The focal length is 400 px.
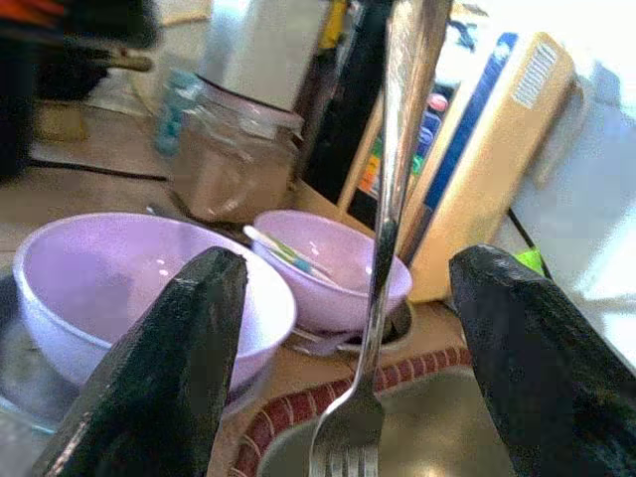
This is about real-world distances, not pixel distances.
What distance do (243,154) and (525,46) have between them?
0.275 meters

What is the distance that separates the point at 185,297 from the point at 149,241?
0.724ft

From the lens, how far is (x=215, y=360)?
2.96 inches

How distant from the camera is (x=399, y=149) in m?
0.087

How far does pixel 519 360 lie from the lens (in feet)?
0.234

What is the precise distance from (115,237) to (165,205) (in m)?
0.220

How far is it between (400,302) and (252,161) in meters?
0.212

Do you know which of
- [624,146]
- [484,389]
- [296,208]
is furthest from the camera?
[296,208]

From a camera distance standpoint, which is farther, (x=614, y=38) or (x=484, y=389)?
(x=614, y=38)

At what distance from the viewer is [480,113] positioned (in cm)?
34.9

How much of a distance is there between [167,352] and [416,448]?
16.17 inches

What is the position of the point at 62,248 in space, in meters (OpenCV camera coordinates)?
(-0.145, 0.008, 0.224)

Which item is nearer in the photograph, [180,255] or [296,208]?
[180,255]

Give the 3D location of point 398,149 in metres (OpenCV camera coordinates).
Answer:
(0.018, -0.019, 0.087)

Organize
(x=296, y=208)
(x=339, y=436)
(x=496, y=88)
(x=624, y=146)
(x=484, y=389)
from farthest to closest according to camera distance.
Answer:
(x=296, y=208)
(x=624, y=146)
(x=496, y=88)
(x=339, y=436)
(x=484, y=389)

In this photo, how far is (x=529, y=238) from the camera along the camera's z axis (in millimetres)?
461

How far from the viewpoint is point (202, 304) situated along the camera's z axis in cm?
7.1

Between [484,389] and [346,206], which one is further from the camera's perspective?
[346,206]

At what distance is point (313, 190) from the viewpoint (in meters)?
0.504

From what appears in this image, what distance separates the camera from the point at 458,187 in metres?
0.366

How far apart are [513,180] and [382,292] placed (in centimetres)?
37.7

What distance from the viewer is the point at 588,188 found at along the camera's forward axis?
42.8 centimetres

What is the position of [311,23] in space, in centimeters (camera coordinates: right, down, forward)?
(-0.7, -22.2, 41.8)
